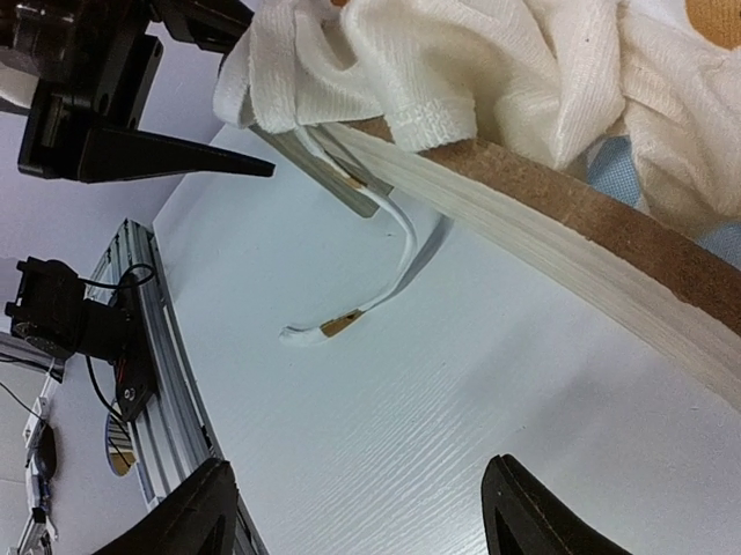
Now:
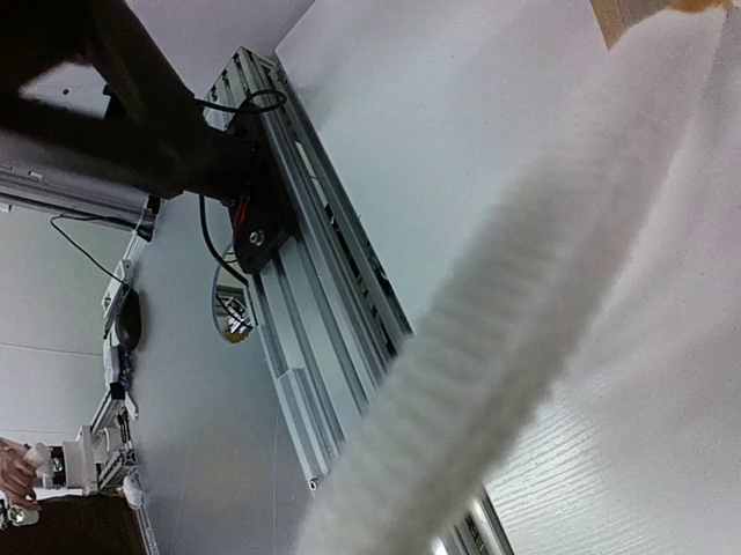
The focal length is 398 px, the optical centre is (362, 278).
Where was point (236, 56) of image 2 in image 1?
[126, 222]
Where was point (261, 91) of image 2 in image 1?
[138, 265]
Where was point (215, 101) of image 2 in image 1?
[108, 266]
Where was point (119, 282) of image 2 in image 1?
[37, 417]
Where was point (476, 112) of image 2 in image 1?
[267, 298]
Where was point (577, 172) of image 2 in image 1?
[324, 349]
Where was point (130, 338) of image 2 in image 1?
[47, 468]
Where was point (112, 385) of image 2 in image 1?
[34, 510]
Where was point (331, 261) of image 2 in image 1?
[178, 416]
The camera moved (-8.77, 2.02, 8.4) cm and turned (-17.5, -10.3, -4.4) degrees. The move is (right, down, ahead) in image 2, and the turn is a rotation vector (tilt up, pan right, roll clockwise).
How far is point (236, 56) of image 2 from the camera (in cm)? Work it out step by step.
Match in image 1: (126, 222)
Lens distortion: too large to triangulate
Estimated depth: about 43.7 cm
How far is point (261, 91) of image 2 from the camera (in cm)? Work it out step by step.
Match in image 1: (138, 265)
Lens distortion: too large to triangulate
Estimated depth: about 38.1 cm
